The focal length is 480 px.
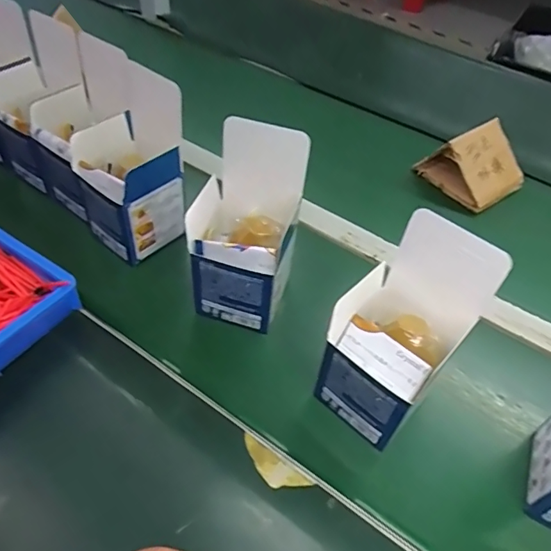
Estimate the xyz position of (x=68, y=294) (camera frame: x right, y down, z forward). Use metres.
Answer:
(-0.195, 0.018, 0.456)

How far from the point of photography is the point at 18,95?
0.64 meters

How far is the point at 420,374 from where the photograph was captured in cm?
38.0

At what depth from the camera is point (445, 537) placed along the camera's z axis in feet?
1.40

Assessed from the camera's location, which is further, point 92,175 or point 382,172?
point 382,172

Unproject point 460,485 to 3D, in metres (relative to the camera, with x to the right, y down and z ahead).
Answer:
(0.167, 0.190, 0.438)

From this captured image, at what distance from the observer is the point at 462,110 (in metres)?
0.97

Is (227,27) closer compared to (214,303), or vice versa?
(214,303)

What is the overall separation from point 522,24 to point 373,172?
2.10 metres

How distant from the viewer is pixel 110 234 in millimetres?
543

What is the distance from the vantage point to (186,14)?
3.323 ft

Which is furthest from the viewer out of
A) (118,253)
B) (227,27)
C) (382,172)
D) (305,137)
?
(227,27)

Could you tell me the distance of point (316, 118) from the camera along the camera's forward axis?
2.358 feet

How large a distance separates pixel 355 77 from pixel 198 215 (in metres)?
0.62

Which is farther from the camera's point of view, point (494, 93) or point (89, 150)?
point (494, 93)

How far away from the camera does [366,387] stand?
1.271ft

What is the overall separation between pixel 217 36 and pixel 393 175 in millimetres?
610

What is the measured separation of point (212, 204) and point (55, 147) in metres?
0.21

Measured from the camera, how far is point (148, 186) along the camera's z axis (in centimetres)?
49.5

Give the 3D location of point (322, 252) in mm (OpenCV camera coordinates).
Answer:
(56, -28, 576)

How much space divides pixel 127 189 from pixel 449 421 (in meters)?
0.38

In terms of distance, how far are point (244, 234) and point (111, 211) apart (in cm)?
15.2

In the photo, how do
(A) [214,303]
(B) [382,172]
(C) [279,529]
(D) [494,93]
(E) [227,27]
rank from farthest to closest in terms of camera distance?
(E) [227,27]
(D) [494,93]
(B) [382,172]
(A) [214,303]
(C) [279,529]
